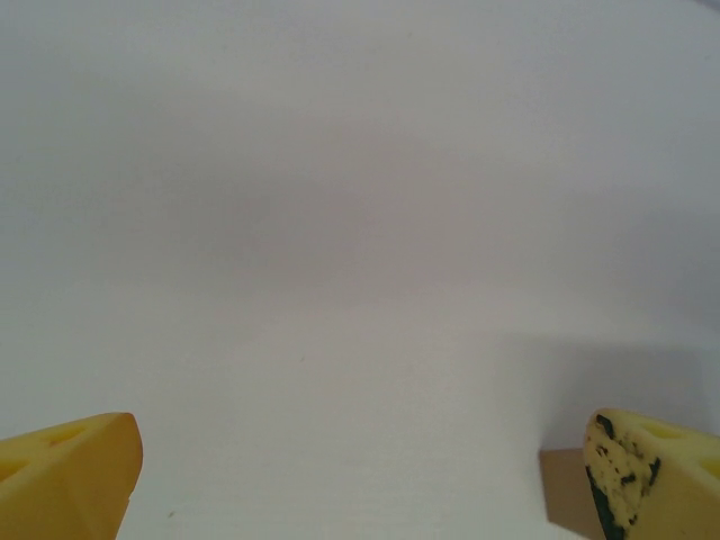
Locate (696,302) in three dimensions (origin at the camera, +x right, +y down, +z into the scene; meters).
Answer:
(0.262, 0.025, 0.336)

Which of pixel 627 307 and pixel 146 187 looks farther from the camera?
pixel 627 307

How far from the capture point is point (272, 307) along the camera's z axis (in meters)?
0.234

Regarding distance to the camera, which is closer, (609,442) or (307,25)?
(609,442)

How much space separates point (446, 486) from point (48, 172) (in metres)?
0.262

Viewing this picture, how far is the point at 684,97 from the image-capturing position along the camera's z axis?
0.393 metres

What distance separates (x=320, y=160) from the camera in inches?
10.36

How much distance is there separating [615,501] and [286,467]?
16.6 centimetres

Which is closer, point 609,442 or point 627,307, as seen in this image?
point 609,442

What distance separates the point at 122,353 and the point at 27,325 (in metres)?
0.042

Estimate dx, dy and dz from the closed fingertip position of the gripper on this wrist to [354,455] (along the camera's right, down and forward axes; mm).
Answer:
(-3, 62, 136)

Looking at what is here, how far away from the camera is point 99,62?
0.235 meters

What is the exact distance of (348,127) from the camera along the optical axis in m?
0.274

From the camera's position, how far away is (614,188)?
33.6cm

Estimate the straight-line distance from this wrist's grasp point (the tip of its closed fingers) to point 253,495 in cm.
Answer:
14.7

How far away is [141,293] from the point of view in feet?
0.708

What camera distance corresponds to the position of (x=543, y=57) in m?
0.346

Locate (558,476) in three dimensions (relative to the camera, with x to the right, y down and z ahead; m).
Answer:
(0.122, 0.124, 0.263)

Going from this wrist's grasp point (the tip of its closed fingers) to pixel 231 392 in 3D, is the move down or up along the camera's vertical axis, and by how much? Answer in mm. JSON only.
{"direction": "down", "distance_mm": 26}

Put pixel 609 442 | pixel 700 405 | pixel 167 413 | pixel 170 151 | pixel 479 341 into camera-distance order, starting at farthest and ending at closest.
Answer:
1. pixel 700 405
2. pixel 479 341
3. pixel 170 151
4. pixel 167 413
5. pixel 609 442

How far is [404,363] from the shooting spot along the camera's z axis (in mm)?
250

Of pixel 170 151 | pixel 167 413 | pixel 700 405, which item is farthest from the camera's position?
pixel 700 405

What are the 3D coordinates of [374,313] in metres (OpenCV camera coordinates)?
(0.010, 0.025, 0.251)

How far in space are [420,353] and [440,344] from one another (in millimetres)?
14

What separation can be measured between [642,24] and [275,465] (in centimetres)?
47.7

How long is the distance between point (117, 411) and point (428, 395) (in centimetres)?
15.9

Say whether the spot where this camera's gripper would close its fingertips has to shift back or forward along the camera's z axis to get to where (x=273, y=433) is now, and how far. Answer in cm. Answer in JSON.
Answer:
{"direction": "forward", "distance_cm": 12.6}
